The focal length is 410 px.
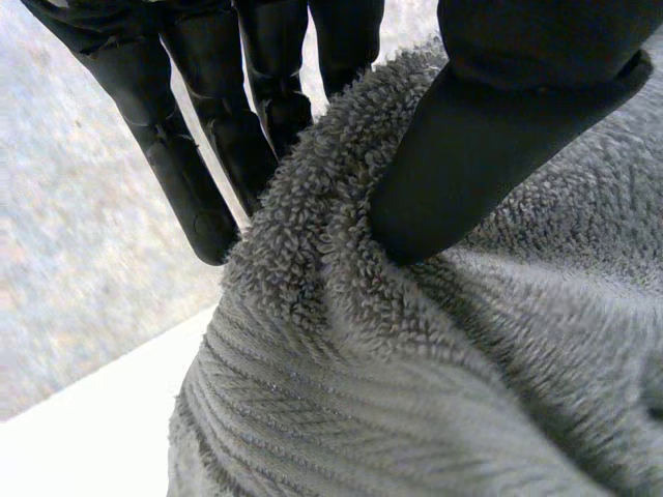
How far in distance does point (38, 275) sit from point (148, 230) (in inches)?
5.82

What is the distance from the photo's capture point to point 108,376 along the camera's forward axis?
544mm

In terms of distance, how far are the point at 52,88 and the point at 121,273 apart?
25.8cm

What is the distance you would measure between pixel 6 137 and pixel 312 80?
449 millimetres

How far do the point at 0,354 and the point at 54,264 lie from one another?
5.11 inches

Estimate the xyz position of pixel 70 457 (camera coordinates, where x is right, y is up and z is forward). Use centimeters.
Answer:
(-26.2, -20.6, 40.4)

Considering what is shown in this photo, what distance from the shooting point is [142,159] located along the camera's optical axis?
0.583 m

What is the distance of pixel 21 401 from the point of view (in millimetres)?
533

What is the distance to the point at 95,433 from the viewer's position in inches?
16.72

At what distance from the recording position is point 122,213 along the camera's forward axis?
57.5 cm

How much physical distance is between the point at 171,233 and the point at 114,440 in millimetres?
304

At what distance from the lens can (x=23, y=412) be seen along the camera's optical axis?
53.5cm

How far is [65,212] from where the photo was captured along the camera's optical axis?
0.541 meters

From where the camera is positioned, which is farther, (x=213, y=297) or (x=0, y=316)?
(x=213, y=297)

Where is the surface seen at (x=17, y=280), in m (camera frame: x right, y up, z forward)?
(-0.408, -0.036, 0.521)

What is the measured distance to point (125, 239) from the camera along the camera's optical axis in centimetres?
58.0

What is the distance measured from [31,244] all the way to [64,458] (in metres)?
0.277

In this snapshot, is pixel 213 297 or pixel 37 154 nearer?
pixel 37 154

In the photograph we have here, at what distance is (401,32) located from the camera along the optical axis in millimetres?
791

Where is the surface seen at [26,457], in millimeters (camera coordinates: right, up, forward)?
(-329, -221, 434)
